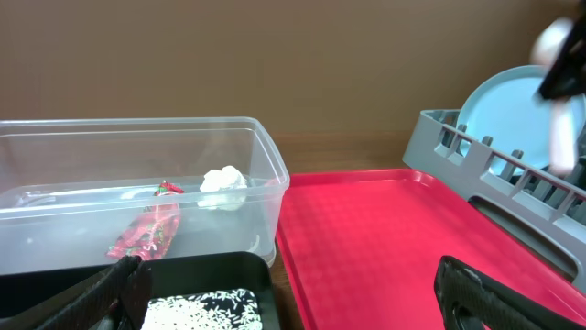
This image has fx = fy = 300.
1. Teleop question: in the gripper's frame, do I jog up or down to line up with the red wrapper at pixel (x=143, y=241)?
Down.
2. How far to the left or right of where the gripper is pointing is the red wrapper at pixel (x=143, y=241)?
Left 12.9 centimetres.
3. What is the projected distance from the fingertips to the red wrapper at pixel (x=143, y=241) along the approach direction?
12.9 centimetres.
